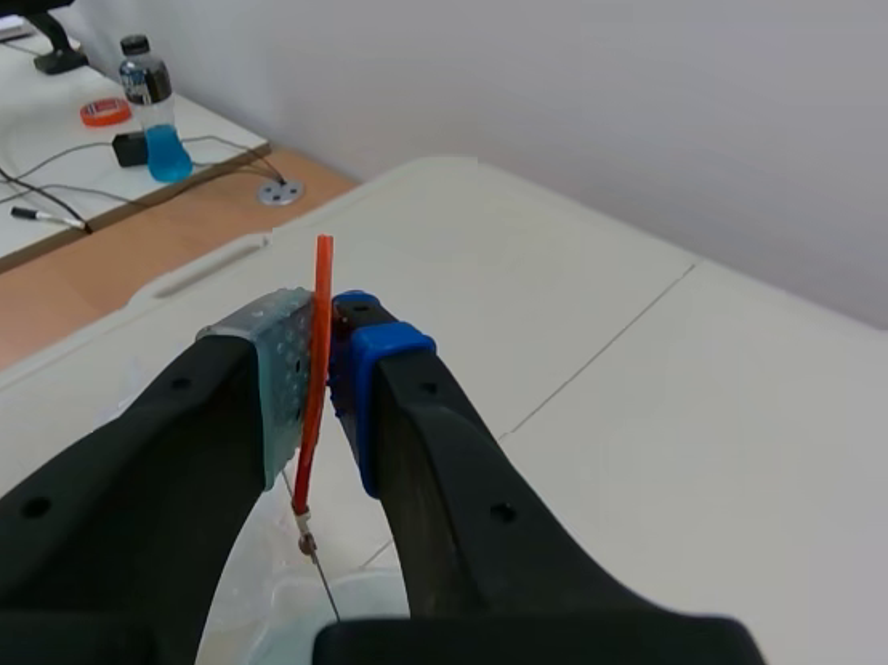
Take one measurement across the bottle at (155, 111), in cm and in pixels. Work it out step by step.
Physical size: about 22.7 cm
Edge pixels: (133, 35), (175, 181)
Size in the image = sqrt((175 - 133)^2 + (181 - 35)^2) = 152 px
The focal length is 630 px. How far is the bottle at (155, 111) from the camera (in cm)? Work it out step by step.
Depth = focal length * physical size / size in the image = 630 * 22.7 / 152 = 94.1 cm
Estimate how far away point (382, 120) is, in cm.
89.1
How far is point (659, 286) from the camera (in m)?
0.48
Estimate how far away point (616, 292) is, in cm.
47.3
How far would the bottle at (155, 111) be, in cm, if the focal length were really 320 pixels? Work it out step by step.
Depth = focal length * physical size / size in the image = 320 * 22.7 / 152 = 47.8 cm
